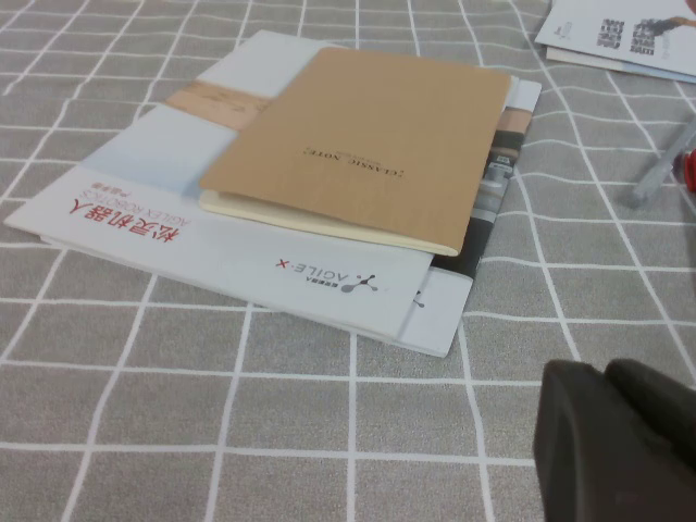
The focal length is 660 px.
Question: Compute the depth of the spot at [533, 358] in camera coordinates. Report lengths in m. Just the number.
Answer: 0.284

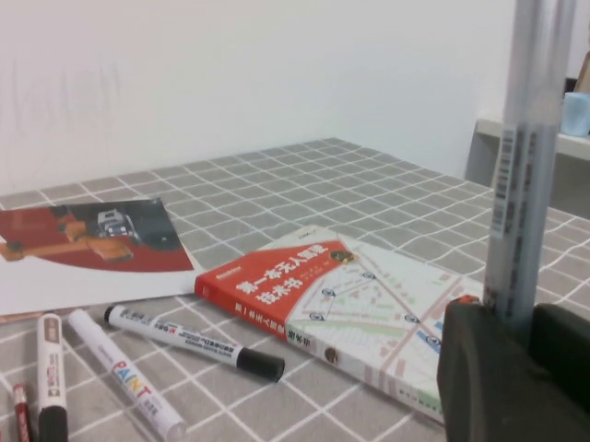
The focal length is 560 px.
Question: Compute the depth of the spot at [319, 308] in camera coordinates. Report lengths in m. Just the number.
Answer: 0.453

